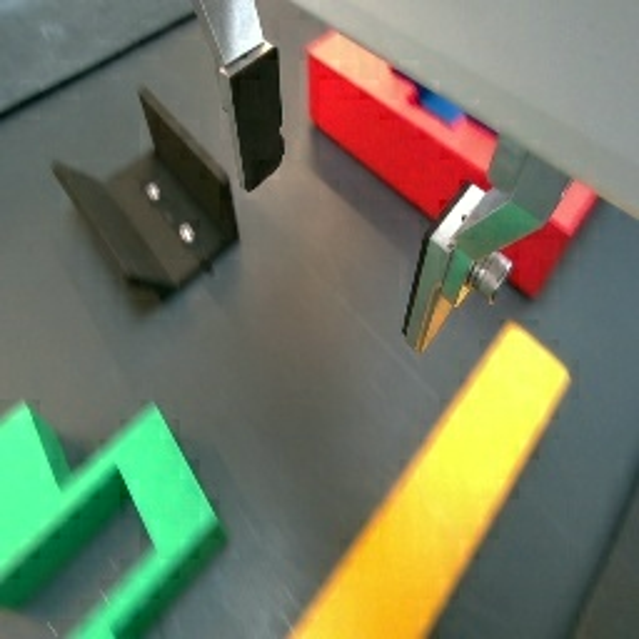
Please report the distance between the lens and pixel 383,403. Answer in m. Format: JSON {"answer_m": 0.246}
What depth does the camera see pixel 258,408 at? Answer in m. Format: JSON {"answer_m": 0.246}
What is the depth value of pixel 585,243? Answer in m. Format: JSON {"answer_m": 0.303}
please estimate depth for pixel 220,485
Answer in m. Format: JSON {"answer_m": 0.225}
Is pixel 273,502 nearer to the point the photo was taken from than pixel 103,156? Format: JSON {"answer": true}
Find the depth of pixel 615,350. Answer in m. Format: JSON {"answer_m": 0.260}
